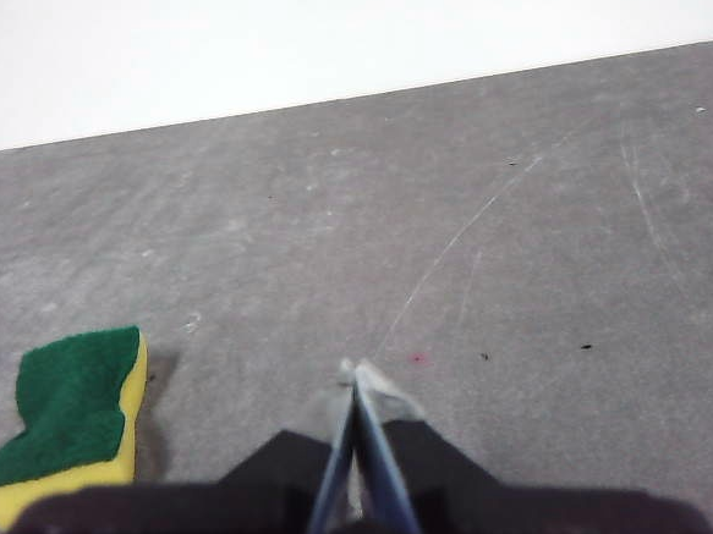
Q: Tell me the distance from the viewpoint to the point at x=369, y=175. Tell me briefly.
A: The point at x=369, y=175 sits about 21.0in away.
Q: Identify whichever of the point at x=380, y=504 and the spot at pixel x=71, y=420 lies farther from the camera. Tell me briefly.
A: That would be the spot at pixel x=71, y=420.
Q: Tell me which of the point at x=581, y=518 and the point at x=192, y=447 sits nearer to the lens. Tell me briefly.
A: Should be the point at x=581, y=518.
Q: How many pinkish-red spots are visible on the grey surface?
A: One
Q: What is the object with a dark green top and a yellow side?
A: A sponge
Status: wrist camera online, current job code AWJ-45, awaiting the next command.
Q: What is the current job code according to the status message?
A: The current job code is AWJ-45.
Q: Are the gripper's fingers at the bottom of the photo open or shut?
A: Shut
